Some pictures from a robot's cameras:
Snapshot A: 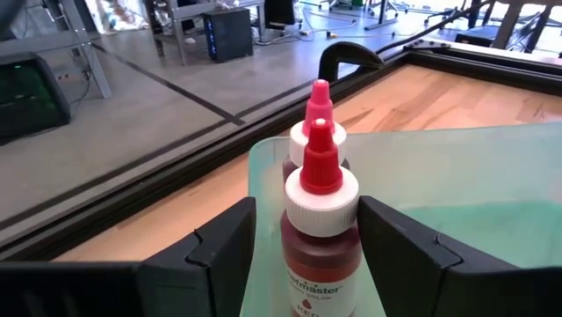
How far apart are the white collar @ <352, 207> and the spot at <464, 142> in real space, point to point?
14.2cm

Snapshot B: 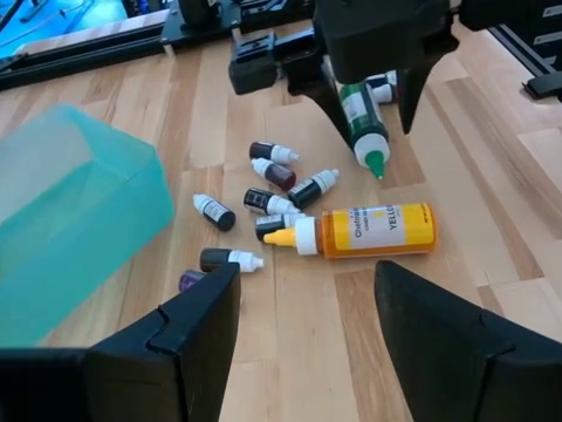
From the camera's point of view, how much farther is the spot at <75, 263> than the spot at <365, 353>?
4.4cm

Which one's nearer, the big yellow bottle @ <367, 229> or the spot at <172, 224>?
the big yellow bottle @ <367, 229>

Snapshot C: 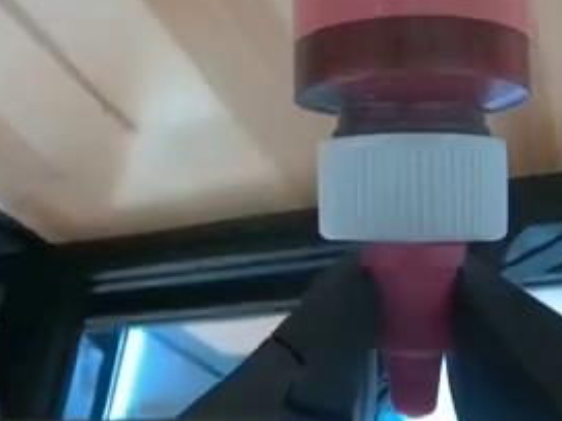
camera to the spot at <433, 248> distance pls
9.2cm

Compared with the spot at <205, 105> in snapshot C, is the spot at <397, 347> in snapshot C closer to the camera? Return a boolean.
true

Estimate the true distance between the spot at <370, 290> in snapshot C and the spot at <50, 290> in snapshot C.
28.5cm

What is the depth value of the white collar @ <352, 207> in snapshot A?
10.1cm

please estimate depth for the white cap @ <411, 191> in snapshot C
8.8cm

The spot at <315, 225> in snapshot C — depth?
29.8cm

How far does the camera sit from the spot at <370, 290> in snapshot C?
9.2cm

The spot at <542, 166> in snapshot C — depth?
25.5cm

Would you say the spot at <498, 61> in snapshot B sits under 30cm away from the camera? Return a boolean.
false

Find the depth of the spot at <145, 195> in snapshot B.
30.4cm

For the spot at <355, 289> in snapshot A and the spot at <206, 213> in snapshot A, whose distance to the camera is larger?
the spot at <206, 213> in snapshot A

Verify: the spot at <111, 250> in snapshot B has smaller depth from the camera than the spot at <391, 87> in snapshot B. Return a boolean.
true

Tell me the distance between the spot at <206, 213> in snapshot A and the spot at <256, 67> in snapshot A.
283.9cm

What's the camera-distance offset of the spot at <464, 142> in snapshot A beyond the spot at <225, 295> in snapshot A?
12.7cm

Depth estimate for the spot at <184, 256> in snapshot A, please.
6.2cm

